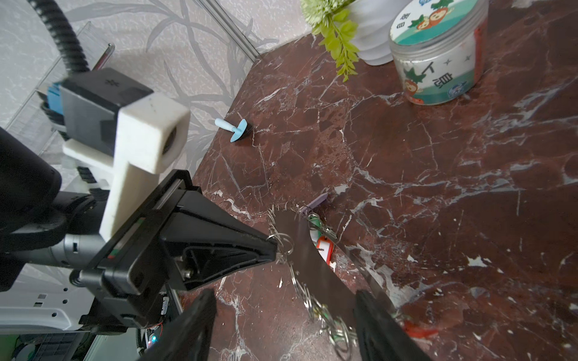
[request] Assuming x increases rightward, does the printed jar have a smaller x-coordinate than the image's centre pixel?
[reply] No.
[request] If the gripper's shell got scuffed by the round tub lid, which side, right or left in the camera's view, would the scuff most likely be on?
[reply] Right.
